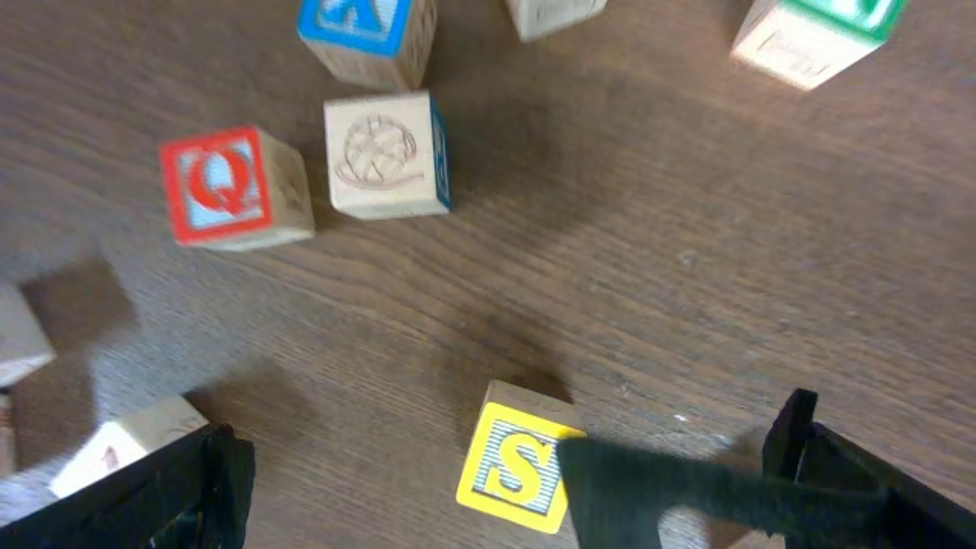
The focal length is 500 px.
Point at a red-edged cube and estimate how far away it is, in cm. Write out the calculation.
Position in the image: (235, 180)
Edges: (169, 202), (306, 177)
Size in pixels = sqrt((306 - 169)**2 + (202 - 177)**2) = 139 px
True size ~ 4.2 cm
Distance = focal length * true size / size in pixels = 500 * 4.2 / 139 = 15.1 cm
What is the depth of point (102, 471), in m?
0.145
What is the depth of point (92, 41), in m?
0.180
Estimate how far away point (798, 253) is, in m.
0.164
